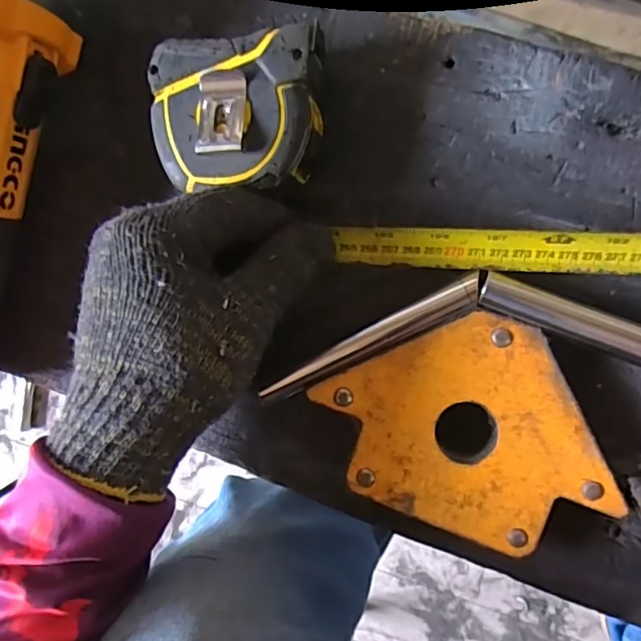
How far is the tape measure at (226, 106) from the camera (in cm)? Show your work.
Endpoints: (150, 110), (321, 110)
Physical size ~ 8.3 cm
Size in the image = 321 - 150 = 171 px
Focal length ~ 570 px
Depth = focal length * physical size / size in the image = 570 * 8.3 / 171 = 27.7 cm
